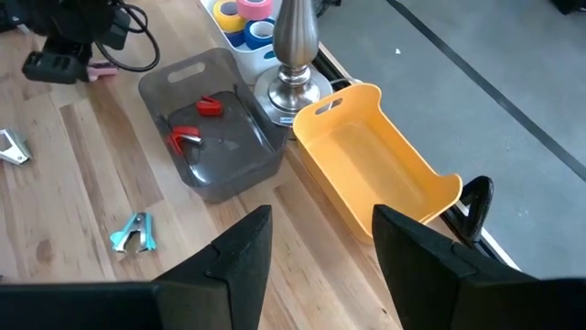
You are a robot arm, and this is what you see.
In the photo, the silver stapler remover at (139, 225) appears, relative to the yellow bin at (369, 170), more to the left.
The silver stapler remover at (139, 225) is the target; the vertical direction the yellow bin at (369, 170) needs to travel in the image is down.
